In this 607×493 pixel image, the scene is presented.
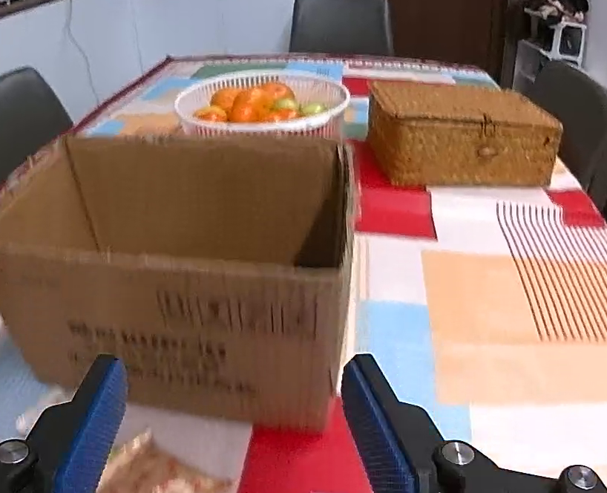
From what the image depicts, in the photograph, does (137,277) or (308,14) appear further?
(308,14)

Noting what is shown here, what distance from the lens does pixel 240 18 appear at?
1847 mm

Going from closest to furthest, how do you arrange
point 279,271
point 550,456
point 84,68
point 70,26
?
point 279,271 < point 550,456 < point 70,26 < point 84,68

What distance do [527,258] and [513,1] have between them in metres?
2.064

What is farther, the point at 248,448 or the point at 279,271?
the point at 248,448

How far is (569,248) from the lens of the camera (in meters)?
0.473

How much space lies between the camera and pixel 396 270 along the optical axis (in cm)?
44.3

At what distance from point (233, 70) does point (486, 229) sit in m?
0.786

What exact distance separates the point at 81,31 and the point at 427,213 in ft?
5.125

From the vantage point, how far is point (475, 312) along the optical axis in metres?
0.397

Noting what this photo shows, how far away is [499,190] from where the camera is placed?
0.572 m

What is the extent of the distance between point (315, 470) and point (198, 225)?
21.6 centimetres

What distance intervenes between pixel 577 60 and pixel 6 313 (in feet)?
7.566

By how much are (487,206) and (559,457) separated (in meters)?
0.335

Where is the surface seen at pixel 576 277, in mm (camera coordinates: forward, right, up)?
(432, 297, -33)

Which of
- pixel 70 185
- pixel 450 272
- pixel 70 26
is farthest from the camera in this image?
pixel 70 26

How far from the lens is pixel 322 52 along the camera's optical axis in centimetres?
160.5

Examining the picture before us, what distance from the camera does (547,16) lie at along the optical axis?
65.52 inches

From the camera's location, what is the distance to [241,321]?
0.751 feet

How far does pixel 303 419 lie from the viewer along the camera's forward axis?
288mm

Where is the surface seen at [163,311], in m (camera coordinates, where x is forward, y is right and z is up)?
(0.232, -0.073, -0.035)

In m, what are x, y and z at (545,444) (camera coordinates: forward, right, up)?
(0.284, 0.185, -0.144)

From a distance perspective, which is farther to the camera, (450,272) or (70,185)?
(450,272)
